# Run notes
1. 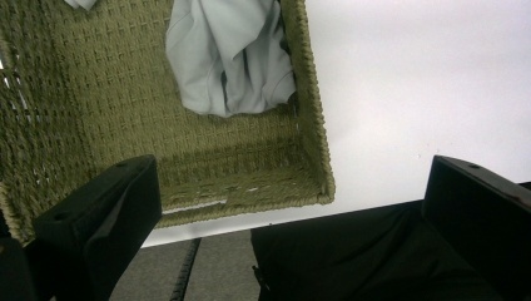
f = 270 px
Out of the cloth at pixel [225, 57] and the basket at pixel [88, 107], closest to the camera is the cloth.
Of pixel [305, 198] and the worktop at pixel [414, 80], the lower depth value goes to pixel [305, 198].
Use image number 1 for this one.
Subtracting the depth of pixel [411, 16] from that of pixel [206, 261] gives 79.4 cm.
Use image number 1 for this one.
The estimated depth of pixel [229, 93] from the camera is 27.7 cm.
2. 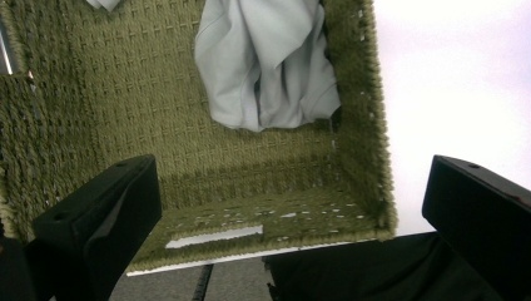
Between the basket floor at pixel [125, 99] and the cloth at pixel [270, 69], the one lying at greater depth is the basket floor.
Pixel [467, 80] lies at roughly 28.2 cm from the camera.
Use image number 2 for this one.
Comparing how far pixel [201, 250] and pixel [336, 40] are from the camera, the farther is pixel [336, 40].
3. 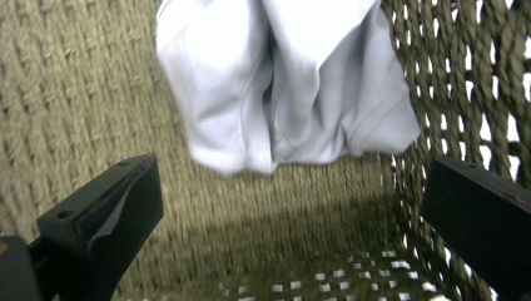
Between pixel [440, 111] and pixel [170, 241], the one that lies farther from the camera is pixel [170, 241].
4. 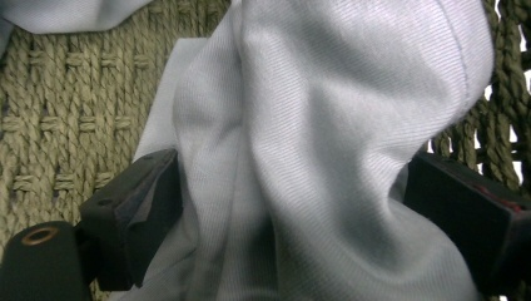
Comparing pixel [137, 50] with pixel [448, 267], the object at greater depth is pixel [137, 50].
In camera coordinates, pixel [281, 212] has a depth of 6.3 cm.
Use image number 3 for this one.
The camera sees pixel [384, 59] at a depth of 13.1 cm.
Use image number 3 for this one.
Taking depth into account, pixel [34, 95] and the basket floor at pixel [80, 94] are 2.6 cm apart.
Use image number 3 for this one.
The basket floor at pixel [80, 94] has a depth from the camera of 16.2 cm.
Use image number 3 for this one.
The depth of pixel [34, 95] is 16.0 cm.
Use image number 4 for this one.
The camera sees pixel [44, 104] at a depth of 10.4 cm.
